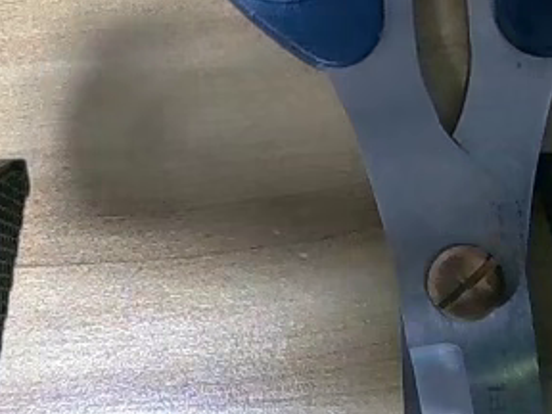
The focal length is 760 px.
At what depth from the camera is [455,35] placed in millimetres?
104

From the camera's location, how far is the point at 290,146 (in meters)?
0.110

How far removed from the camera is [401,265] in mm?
103

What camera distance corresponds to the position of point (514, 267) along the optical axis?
101 millimetres

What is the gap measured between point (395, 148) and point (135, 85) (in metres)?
0.040

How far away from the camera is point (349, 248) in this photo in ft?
0.362

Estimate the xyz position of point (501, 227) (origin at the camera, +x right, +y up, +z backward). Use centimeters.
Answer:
(2.9, -0.2, -10.1)

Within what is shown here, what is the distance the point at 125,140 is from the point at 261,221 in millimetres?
24

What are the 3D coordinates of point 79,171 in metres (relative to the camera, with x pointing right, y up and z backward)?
(-0.030, 0.005, -0.114)

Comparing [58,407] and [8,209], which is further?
[58,407]

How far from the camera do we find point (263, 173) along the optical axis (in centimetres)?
11.1

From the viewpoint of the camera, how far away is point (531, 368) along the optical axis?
0.336 feet

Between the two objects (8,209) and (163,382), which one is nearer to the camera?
(8,209)

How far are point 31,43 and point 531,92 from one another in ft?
0.241

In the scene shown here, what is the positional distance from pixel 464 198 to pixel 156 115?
45mm

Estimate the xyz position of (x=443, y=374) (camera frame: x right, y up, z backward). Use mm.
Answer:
(22, -22, -104)

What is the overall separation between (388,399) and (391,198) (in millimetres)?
30

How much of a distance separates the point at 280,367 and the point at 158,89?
0.044m

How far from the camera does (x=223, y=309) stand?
0.113 metres

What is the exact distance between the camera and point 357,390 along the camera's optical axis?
11.2 centimetres
